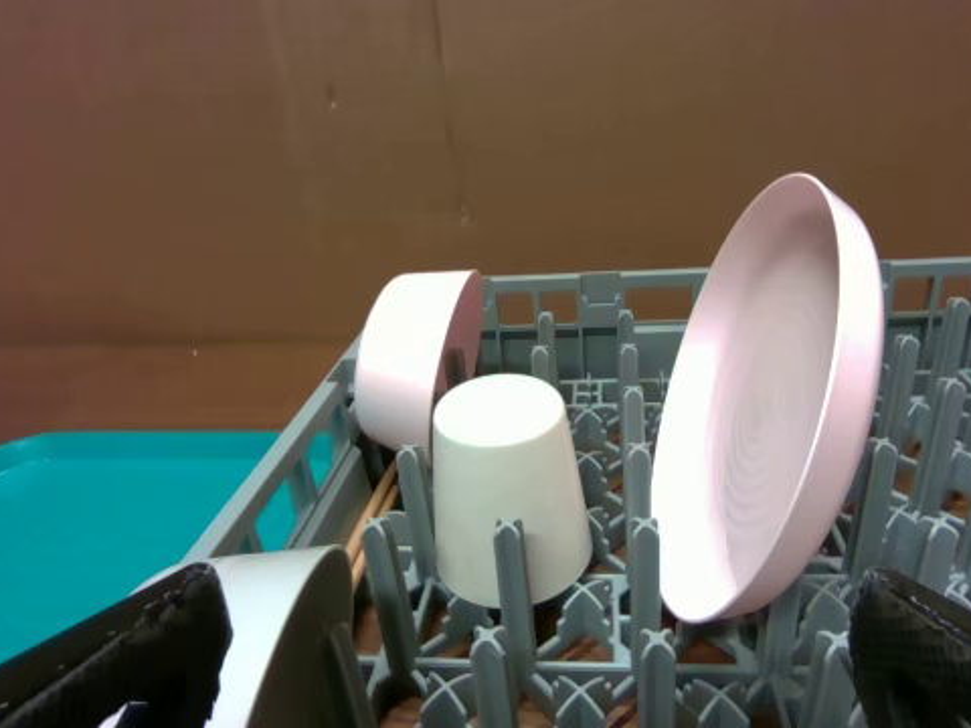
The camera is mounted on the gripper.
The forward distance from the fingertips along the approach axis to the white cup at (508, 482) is 150 mm.
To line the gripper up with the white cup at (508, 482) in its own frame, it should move 12 mm to the left and 84 mm down.
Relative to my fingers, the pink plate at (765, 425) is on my right.
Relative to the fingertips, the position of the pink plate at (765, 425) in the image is higher.
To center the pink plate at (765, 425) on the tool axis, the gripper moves 100 mm to the right and 75 mm down.
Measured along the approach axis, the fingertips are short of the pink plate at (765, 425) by 180 mm.
